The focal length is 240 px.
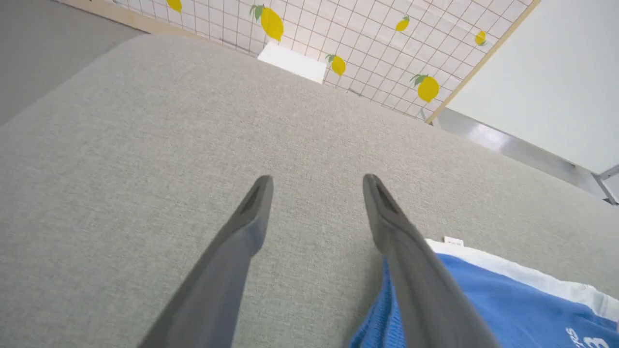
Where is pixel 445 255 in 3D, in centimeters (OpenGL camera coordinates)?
(13.1, -8.7, -22.4)

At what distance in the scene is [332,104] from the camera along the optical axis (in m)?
0.347

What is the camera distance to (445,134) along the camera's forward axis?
410 mm

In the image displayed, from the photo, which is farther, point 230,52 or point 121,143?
point 230,52

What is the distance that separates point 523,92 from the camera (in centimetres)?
95.9

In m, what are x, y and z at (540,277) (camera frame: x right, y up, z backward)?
(0.255, -0.123, -0.245)

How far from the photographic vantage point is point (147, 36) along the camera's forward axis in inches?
13.77

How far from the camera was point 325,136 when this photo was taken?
0.959 feet

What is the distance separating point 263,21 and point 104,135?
695mm

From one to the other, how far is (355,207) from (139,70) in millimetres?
305

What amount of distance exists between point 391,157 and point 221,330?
284mm

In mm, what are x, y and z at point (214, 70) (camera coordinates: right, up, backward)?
(-126, 127, -316)

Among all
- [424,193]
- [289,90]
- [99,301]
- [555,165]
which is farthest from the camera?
[555,165]

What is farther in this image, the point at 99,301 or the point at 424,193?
the point at 424,193

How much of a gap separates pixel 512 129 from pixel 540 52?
1.263ft

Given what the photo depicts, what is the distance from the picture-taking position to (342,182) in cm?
25.5

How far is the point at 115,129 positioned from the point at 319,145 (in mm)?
208

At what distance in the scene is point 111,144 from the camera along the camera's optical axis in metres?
0.214

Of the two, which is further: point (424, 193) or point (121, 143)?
point (424, 193)

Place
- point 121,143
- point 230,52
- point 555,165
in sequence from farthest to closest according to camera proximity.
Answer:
point 555,165
point 230,52
point 121,143

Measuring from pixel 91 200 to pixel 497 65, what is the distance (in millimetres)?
1235

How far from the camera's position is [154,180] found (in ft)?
0.672

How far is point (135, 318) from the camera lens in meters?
0.149
